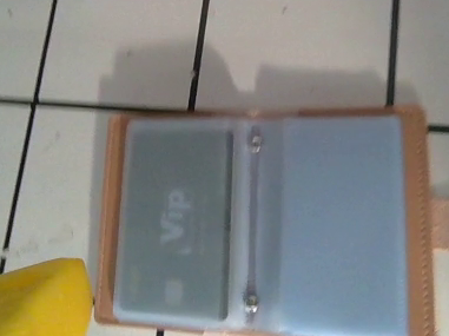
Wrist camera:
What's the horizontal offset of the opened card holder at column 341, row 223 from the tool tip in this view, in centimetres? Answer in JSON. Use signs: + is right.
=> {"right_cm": 3.1}
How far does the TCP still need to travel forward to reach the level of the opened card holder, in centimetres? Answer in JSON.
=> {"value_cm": 9.1}
